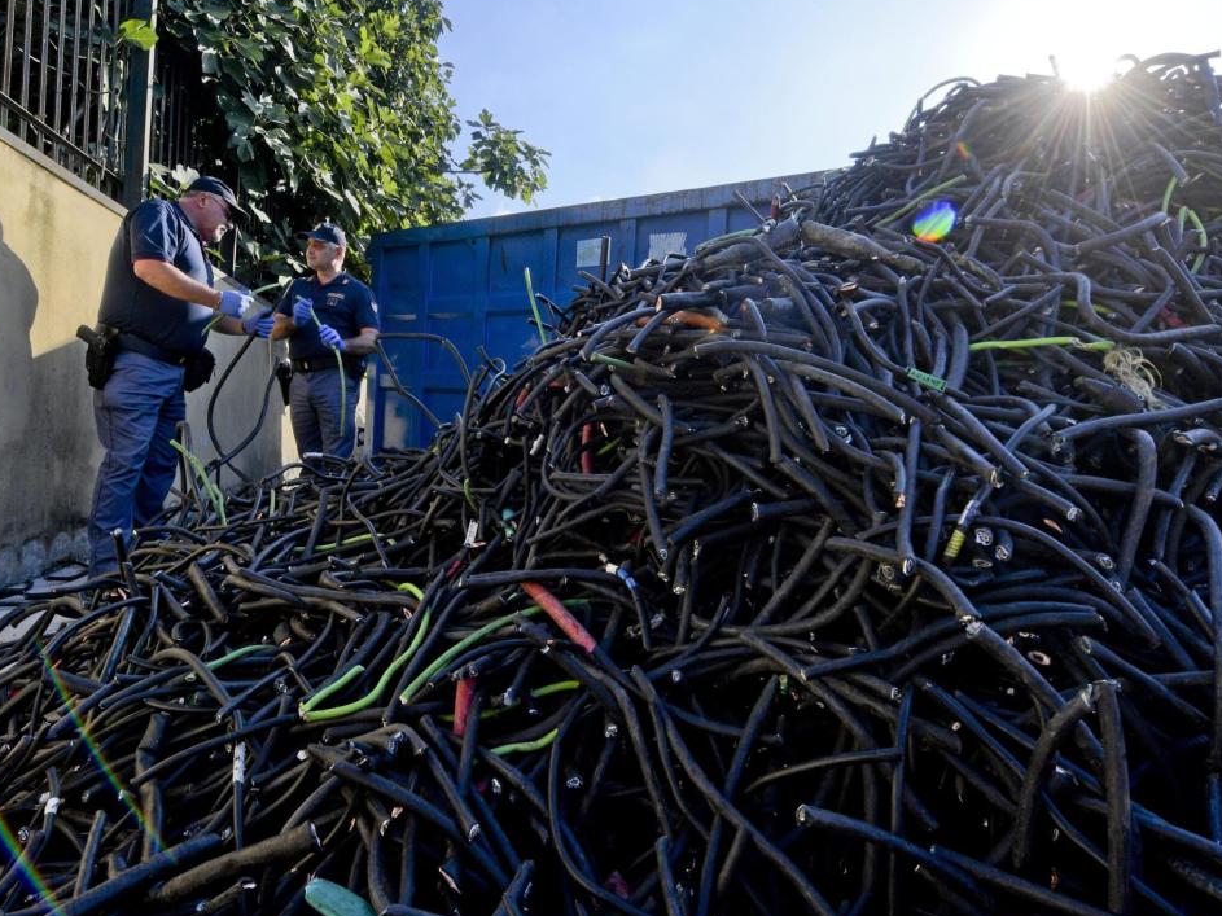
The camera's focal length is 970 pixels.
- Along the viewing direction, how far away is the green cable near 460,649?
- 2.134 m.
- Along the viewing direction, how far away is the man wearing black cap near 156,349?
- 4.449 m.
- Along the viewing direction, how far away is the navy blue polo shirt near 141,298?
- 4.392 m.
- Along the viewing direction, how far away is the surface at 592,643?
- 2.064 m.
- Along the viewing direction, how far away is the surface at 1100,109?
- 3.093 m.
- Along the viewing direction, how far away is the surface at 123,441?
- 4.394 m.
